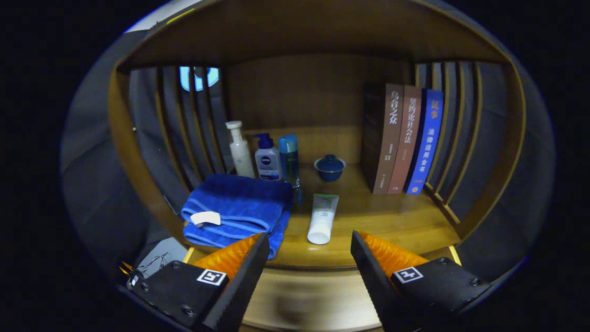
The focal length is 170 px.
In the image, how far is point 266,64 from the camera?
370 mm

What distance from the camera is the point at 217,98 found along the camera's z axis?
39.2 centimetres

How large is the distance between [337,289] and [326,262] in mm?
54

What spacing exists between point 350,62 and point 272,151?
0.327 m

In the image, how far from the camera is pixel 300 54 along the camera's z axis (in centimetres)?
34.5

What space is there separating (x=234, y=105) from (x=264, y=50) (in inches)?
7.99

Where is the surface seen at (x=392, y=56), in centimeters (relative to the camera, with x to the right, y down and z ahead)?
(23.6, -32.3, 29.2)

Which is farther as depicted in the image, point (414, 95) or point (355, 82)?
point (355, 82)

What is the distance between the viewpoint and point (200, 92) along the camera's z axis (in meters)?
0.315

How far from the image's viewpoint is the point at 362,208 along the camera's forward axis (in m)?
0.310

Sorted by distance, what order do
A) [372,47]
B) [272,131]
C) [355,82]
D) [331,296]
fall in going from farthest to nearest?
[272,131]
[355,82]
[372,47]
[331,296]

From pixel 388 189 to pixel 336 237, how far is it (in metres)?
0.178

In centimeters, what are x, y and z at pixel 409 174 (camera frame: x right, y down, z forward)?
(24.8, 2.0, 31.1)

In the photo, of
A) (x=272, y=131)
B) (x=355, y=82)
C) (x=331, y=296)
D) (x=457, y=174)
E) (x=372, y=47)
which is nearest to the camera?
(x=331, y=296)

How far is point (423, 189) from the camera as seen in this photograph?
12.88 inches

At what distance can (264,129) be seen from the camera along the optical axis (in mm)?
471

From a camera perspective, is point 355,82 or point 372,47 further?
point 355,82

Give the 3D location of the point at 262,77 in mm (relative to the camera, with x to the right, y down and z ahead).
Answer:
(-91, -267, 391)

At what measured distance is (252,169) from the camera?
0.406m

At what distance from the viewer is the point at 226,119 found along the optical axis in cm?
43.8

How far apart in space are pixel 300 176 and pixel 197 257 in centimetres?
33.2

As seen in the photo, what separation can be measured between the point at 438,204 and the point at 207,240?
452 millimetres
